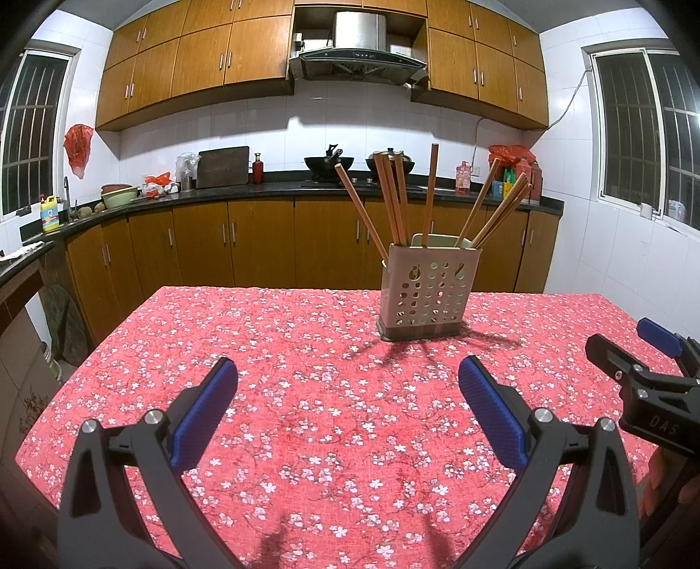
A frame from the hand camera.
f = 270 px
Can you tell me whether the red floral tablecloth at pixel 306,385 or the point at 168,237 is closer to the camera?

red floral tablecloth at pixel 306,385

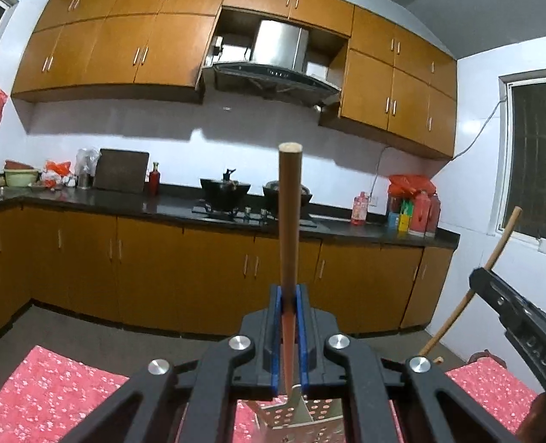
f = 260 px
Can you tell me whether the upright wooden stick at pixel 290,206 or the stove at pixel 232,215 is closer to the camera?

upright wooden stick

